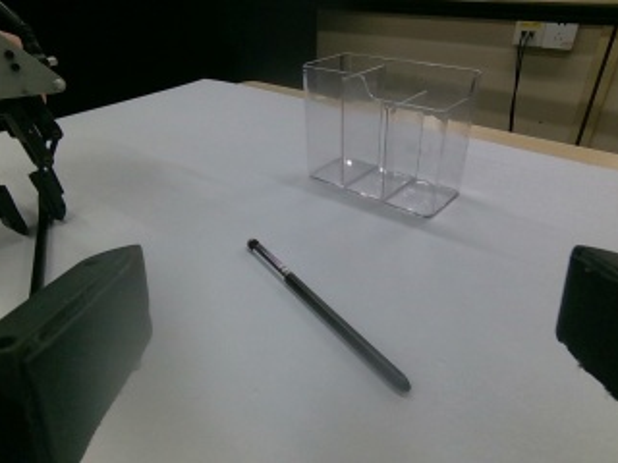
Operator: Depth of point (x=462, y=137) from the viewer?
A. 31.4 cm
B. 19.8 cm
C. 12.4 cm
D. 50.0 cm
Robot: A
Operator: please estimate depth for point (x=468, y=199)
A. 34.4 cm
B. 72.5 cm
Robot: A
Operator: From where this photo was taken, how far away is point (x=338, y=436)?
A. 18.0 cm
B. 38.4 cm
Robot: A
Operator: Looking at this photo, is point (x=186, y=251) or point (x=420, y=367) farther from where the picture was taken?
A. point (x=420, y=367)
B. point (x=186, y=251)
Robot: B
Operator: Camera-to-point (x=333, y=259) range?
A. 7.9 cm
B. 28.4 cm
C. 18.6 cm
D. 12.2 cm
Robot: B
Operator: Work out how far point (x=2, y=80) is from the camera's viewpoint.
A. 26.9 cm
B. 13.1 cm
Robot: A
